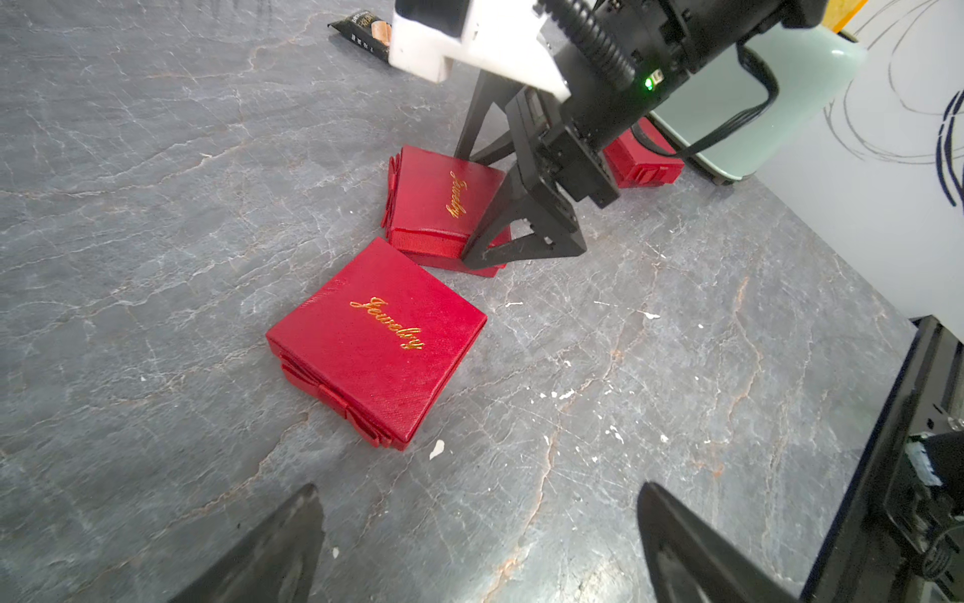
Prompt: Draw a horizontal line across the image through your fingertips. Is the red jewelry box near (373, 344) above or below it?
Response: above

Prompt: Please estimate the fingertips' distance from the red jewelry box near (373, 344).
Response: approximately 10.2 centimeters

